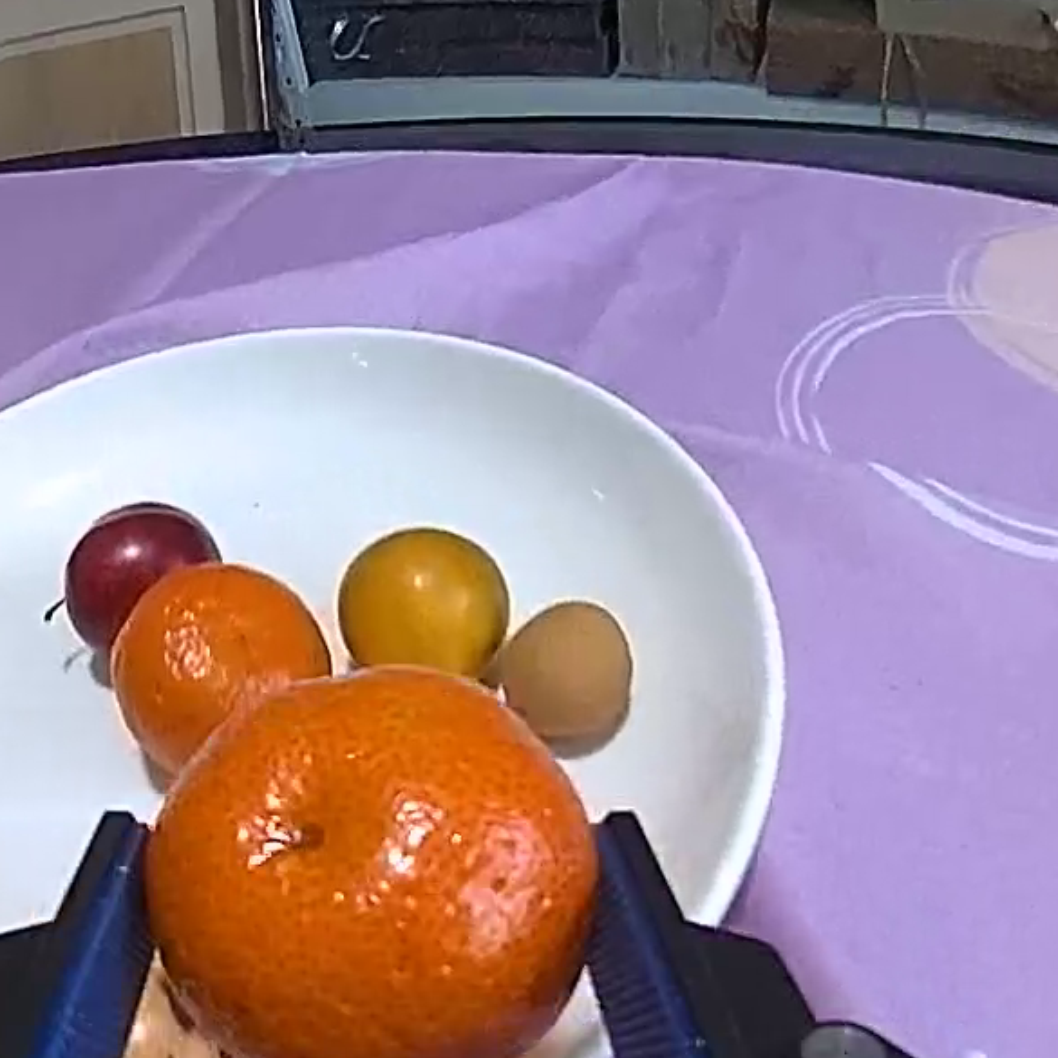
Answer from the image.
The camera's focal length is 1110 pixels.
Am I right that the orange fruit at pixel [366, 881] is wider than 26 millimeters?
yep
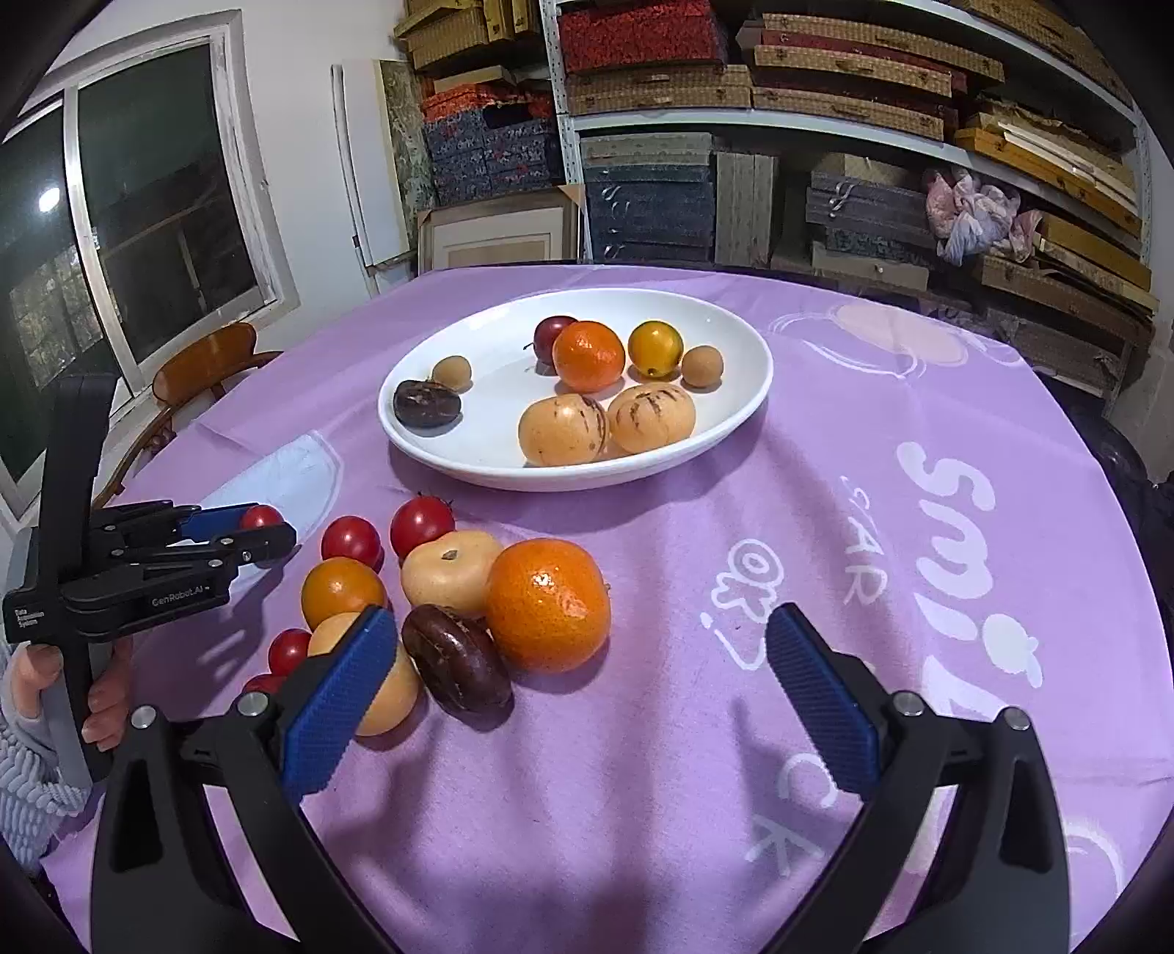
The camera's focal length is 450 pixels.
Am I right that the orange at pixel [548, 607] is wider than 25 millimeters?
yep
